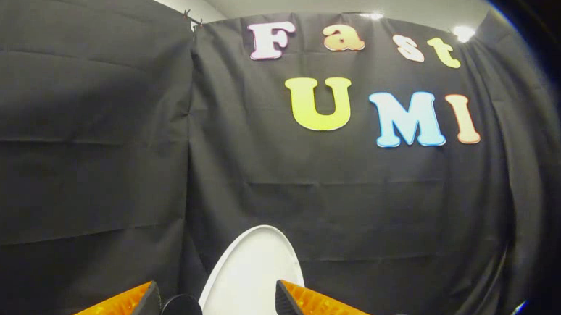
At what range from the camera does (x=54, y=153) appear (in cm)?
49.9

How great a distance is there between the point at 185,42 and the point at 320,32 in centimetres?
79.5

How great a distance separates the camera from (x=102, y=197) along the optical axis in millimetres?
646

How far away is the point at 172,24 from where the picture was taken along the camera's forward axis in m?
1.107

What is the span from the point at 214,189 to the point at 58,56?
961mm

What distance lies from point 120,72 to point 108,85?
0.330ft

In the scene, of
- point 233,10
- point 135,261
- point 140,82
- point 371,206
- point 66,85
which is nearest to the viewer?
point 66,85

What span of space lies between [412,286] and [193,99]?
159.4cm

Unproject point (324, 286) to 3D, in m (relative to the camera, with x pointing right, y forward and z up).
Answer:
(0.243, 0.951, -0.671)

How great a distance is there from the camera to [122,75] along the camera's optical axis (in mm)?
778

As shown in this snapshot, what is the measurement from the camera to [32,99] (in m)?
0.419

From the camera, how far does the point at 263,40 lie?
1252 mm

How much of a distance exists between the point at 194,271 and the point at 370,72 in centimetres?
146.8

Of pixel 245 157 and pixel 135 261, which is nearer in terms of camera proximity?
pixel 135 261

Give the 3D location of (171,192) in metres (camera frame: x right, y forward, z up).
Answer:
(-0.473, 0.947, -0.170)

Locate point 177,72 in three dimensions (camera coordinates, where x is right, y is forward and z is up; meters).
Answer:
(-0.506, 1.102, 0.534)

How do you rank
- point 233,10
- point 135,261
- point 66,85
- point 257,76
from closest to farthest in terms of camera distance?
point 66,85 → point 135,261 → point 257,76 → point 233,10

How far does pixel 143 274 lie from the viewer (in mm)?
705

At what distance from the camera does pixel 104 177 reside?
66.6 centimetres

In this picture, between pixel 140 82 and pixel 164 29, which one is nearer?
pixel 140 82

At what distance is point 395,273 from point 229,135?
111.5 cm

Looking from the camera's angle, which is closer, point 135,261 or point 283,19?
point 135,261

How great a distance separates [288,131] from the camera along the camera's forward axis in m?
1.134
